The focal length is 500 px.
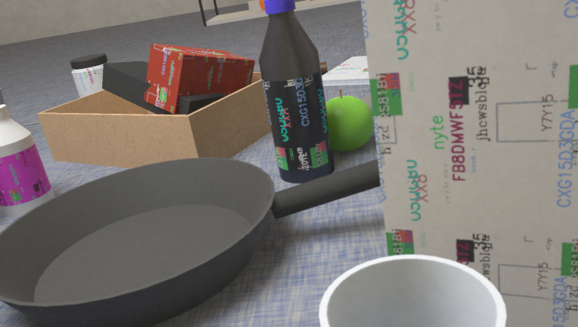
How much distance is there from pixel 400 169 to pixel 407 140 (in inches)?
0.69

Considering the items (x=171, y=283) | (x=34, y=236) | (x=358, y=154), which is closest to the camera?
(x=171, y=283)

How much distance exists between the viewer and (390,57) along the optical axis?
245 millimetres

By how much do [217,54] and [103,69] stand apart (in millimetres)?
163

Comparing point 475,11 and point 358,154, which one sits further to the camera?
point 358,154

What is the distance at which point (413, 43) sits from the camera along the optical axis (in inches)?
9.39

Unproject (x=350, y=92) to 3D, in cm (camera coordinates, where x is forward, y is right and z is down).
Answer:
(84.2, 10.4, -12.0)

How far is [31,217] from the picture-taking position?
46.1 centimetres

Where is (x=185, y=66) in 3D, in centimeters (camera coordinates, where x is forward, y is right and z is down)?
(61.3, -12.6, -11.9)

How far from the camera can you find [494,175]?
0.818 ft

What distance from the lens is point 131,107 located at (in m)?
0.87

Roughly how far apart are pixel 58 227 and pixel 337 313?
1.149 ft

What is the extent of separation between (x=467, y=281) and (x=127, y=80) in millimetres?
567

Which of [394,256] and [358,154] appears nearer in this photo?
[394,256]

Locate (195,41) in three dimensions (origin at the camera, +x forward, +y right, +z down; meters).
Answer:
(1.888, -0.353, -0.458)

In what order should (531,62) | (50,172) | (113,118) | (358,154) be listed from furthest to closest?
(50,172), (113,118), (358,154), (531,62)

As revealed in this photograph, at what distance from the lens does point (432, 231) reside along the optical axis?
10.83 inches

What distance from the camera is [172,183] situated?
526 mm

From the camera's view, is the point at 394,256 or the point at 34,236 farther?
the point at 34,236

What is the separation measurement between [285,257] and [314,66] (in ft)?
0.65

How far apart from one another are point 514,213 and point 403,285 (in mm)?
71

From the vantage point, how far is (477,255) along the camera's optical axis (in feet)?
0.89

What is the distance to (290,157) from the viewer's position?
0.52m
